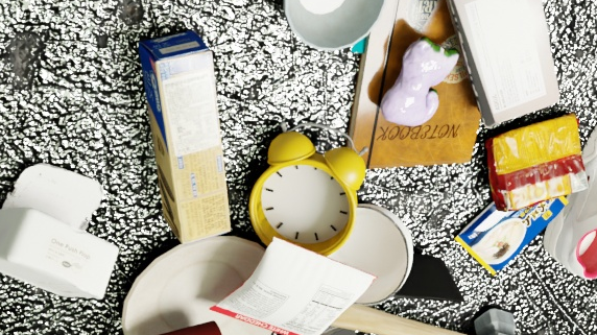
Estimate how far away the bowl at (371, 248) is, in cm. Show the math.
Edges: (401, 221), (357, 302)
Real size ≈ 10.4 cm
Apparent size = √((401 − 357)² + (302 − 221)²) = 92 px
Focal length ≈ 960 px
Depth = focal length × real size ÷ apparent size = 960 × 10.4 ÷ 92 = 108.5 cm
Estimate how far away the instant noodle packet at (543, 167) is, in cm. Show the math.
Edges: (488, 176), (581, 150)
Real size ≈ 11.7 cm
Apparent size = √((581 − 488)² + (176 − 150)²) = 97 px
Depth = focal length × real size ÷ apparent size = 960 × 11.7 ÷ 97 = 115.8 cm
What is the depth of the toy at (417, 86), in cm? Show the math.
Edges: (436, 45), (400, 125)
Real size ≈ 9.4 cm
Apparent size = √((436 − 400)² + (125 − 45)²) = 88 px
Depth = focal length × real size ÷ apparent size = 960 × 9.4 ÷ 88 = 102.5 cm
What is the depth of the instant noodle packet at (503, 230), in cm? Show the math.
Edges: (488, 272), (566, 198)
Real size ≈ 13.6 cm
Apparent size = √((566 − 488)² + (272 − 198)²) = 108 px
Depth = focal length × real size ÷ apparent size = 960 × 13.6 ÷ 108 = 120.9 cm
